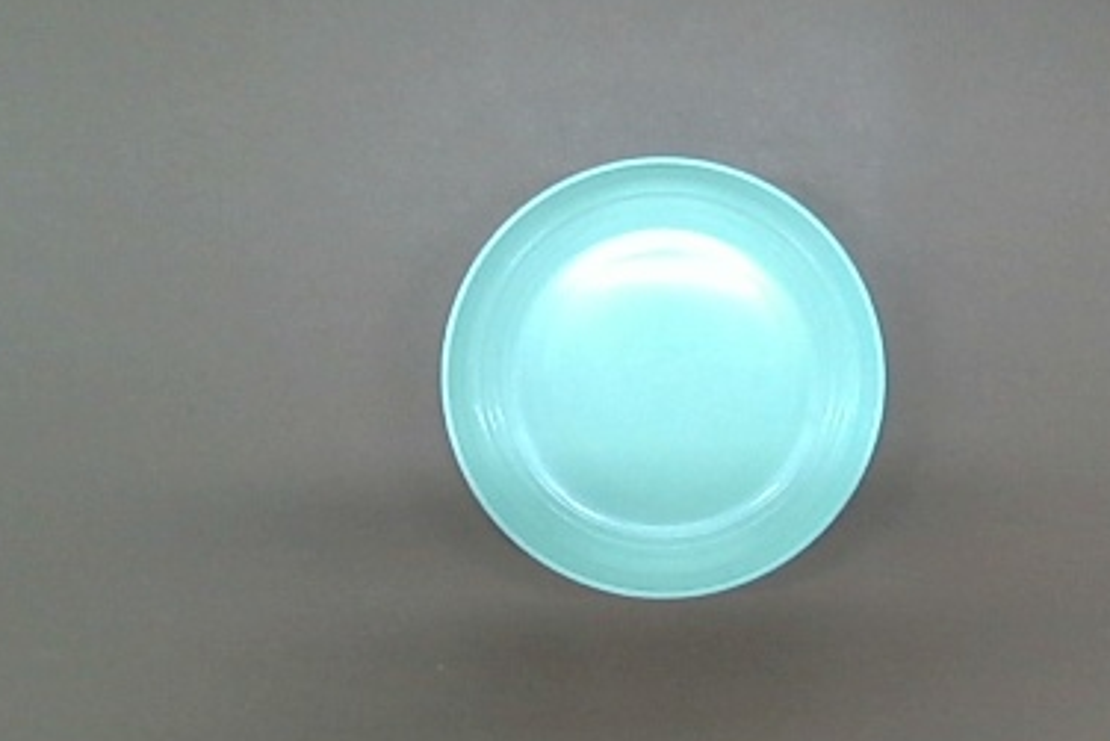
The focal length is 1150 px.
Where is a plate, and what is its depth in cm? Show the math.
Position in the image: (662, 349)
Edges: (444, 377), (884, 377)
Size in the image = 884 - 444 = 440 px
Real size: about 19.7 cm
Depth = focal length * real size / size in the image = 1150 * 19.7 / 440 = 51.5 cm
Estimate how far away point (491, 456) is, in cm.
51.5
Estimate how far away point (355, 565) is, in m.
0.533
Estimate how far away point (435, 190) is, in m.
0.525
